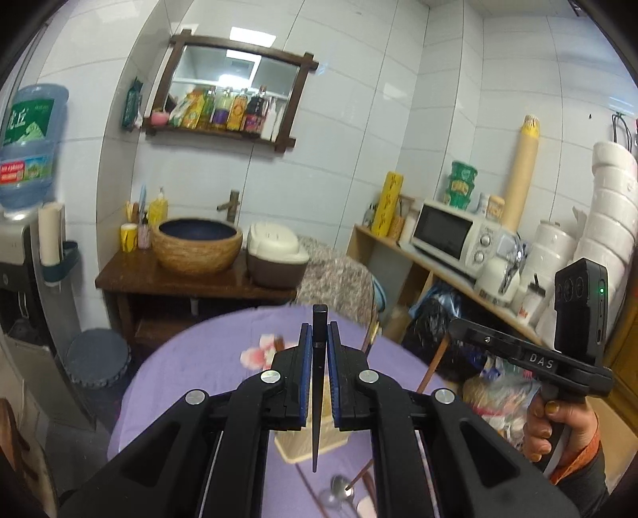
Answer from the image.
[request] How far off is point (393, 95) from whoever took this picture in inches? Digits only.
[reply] 47.4
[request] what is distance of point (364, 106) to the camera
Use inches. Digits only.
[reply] 46.6
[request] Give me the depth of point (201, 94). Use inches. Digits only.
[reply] 31.0
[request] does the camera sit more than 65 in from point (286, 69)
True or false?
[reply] false
